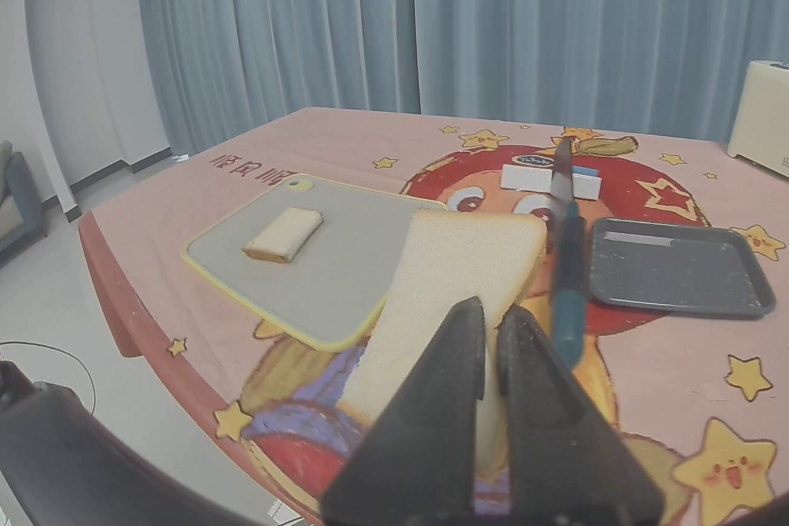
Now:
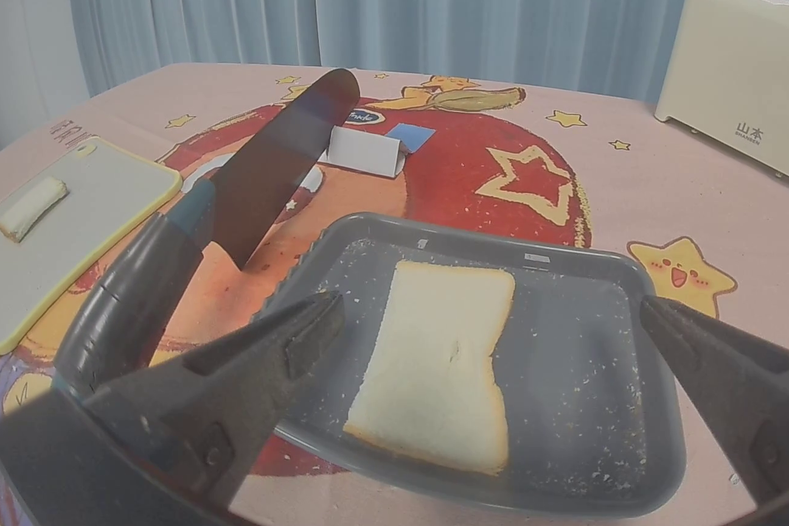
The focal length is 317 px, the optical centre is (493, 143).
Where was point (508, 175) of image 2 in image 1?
[656, 196]
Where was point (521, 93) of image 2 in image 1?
[634, 140]
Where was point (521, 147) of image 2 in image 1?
[655, 179]
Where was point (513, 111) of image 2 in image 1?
[636, 154]
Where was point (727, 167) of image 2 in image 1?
[777, 186]
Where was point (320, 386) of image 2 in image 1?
[630, 291]
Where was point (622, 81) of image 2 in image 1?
[684, 117]
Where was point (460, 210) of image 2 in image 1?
[642, 216]
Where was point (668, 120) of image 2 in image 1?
[737, 157]
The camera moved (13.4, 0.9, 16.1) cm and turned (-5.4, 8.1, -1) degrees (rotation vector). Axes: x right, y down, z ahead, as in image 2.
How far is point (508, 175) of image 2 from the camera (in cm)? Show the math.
Same point in image 1: (656, 196)
Lens distortion: too large to triangulate
Depth by eye ≈ 22.4 cm
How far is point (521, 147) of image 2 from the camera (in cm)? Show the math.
Same point in image 1: (655, 179)
Lens distortion: too large to triangulate
Depth by eye ≈ 26.4 cm
